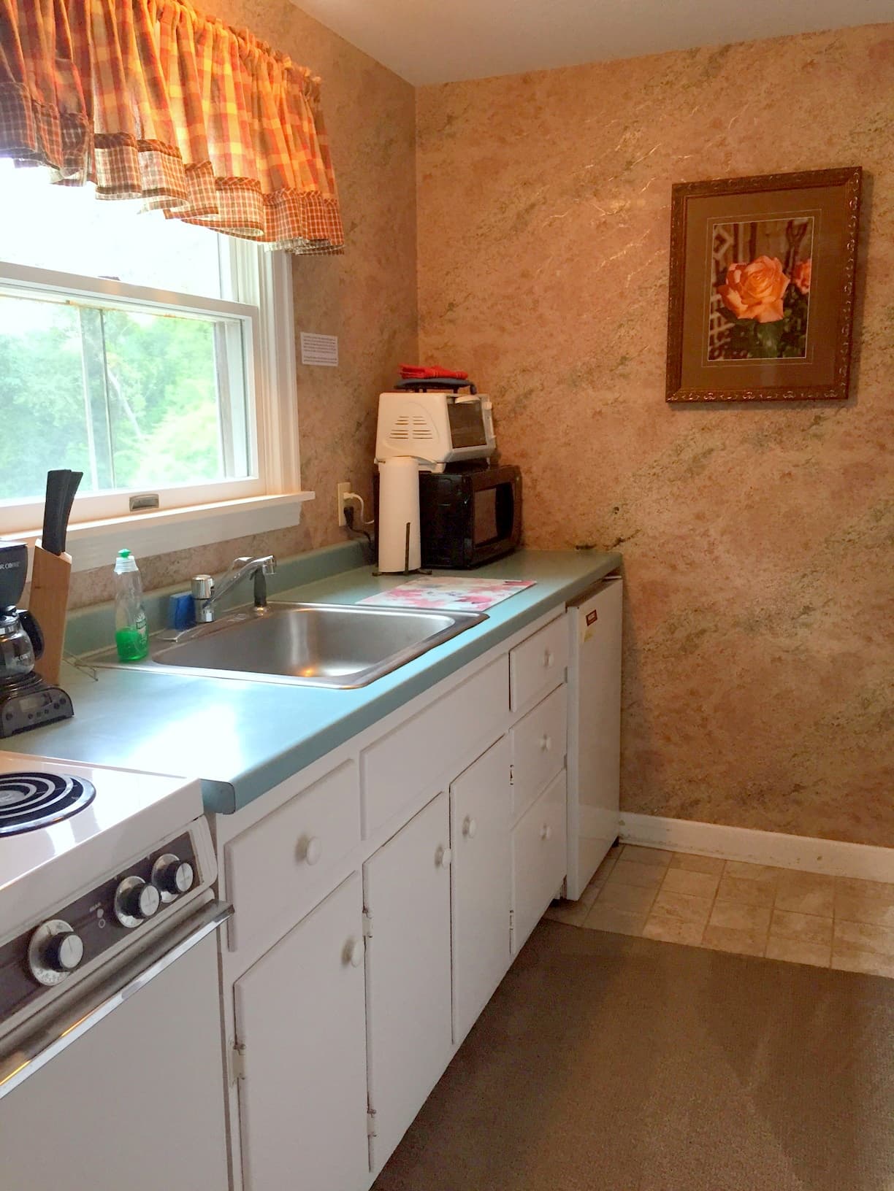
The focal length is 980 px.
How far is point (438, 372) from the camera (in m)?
2.830
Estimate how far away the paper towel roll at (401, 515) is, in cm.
265.6
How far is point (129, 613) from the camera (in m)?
1.754
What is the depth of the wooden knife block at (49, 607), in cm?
152.4
